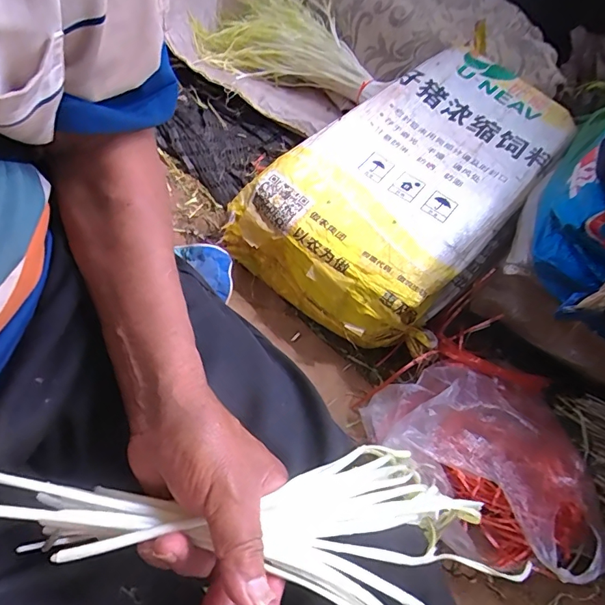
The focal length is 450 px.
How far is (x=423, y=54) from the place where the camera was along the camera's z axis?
989 mm

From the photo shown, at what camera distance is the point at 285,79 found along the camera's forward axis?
1.132 m

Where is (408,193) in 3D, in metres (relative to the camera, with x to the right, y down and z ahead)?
(0.186, -0.192, 0.784)

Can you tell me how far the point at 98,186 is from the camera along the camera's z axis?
31.7cm

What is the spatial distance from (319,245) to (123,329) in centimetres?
45.9

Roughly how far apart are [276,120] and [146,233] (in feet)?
2.616

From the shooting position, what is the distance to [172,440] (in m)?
0.257

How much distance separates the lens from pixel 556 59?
0.998m

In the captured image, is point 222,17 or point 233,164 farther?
point 222,17

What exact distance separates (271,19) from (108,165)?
38.10 inches

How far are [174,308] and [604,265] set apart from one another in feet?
2.038

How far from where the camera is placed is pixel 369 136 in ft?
2.718

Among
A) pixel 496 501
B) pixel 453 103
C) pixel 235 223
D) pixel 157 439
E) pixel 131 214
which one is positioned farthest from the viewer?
pixel 453 103

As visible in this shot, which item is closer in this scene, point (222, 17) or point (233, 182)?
point (233, 182)

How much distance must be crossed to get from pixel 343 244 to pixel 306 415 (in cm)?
40.6

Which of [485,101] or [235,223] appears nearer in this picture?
[235,223]

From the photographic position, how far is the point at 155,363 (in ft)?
0.913

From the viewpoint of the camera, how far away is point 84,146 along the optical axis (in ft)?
1.042

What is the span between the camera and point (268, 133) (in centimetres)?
101.2

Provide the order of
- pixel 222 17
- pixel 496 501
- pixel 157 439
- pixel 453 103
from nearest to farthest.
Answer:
pixel 157 439, pixel 496 501, pixel 453 103, pixel 222 17

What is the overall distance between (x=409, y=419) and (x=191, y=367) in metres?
0.438

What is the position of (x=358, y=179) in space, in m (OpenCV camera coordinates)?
(0.100, -0.220, 0.799)

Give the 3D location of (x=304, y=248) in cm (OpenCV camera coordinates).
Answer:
(0.4, -8.8, 72.1)
